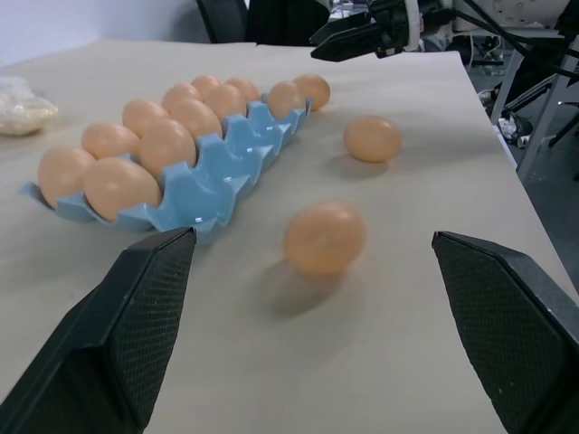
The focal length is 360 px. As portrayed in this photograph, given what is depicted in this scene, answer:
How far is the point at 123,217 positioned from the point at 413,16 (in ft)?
1.022

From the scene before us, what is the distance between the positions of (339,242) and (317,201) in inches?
3.19

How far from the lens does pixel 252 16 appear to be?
39.90 inches

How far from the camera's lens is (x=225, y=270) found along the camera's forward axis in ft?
0.661

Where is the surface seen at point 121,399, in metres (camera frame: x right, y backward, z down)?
(-0.028, -0.061, 0.032)

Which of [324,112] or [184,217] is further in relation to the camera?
[324,112]

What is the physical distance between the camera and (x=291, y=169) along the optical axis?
303 mm

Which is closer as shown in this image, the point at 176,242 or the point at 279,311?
the point at 176,242

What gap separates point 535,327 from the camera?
62 millimetres

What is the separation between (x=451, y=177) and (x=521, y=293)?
0.245m

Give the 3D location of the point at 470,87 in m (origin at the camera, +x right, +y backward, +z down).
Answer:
(0.261, -0.492, -0.183)

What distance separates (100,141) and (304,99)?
19.5 centimetres

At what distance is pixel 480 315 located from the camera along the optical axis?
0.257ft

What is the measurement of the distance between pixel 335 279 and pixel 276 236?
5.1 cm

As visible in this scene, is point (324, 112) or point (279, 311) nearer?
point (279, 311)

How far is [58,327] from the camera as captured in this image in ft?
0.199

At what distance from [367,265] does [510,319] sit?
0.444 feet

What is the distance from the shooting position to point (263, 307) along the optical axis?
179 millimetres

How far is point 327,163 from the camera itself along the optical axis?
314mm

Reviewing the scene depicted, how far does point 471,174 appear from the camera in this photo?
0.957 ft

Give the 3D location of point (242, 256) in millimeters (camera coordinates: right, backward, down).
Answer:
(-25, -212, 23)

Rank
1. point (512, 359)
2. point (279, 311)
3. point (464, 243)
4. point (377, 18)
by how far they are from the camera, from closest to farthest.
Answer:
point (512, 359) → point (464, 243) → point (279, 311) → point (377, 18)

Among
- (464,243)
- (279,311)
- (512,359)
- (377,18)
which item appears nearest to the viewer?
(512,359)
